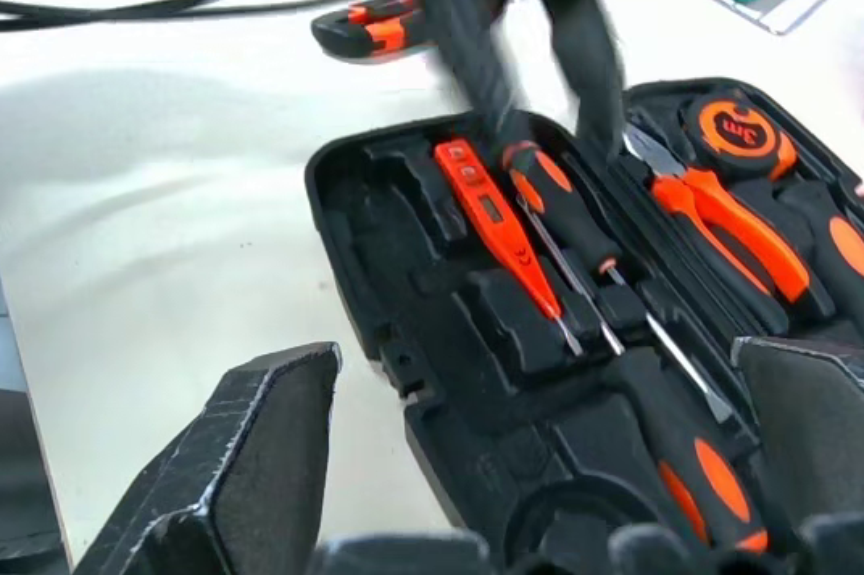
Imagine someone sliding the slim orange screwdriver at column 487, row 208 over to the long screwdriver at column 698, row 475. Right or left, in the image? right
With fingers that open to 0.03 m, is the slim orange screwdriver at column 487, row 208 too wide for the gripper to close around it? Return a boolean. false
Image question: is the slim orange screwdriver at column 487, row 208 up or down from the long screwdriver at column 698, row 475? up
